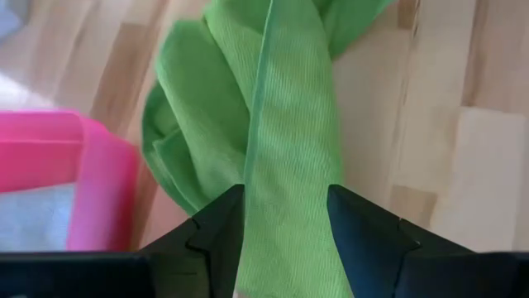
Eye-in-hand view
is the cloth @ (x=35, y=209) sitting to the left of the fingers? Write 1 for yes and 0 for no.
1
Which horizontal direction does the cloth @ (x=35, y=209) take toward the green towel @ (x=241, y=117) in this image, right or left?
right
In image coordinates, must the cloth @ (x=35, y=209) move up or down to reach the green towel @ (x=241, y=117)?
up
